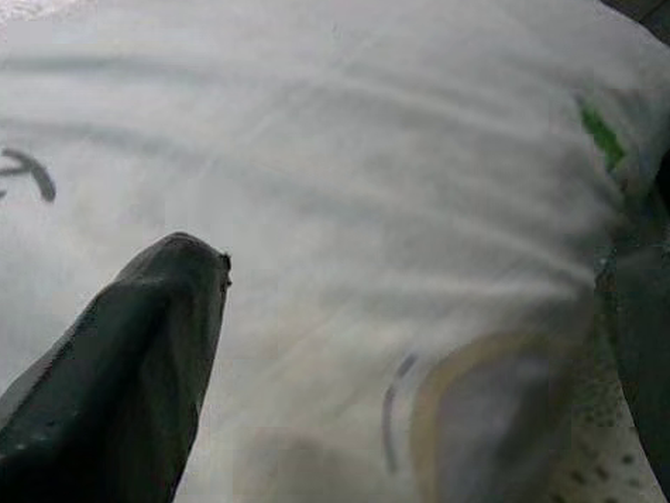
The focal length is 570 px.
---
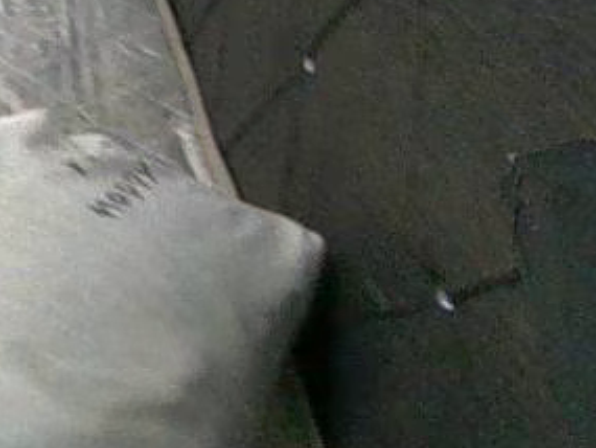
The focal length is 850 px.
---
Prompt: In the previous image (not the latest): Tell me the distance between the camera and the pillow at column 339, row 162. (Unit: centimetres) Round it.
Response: about 21 cm

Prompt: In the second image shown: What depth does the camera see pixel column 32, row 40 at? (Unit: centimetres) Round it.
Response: about 99 cm

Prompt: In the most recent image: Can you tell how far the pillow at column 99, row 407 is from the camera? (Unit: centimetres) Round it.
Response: about 39 cm

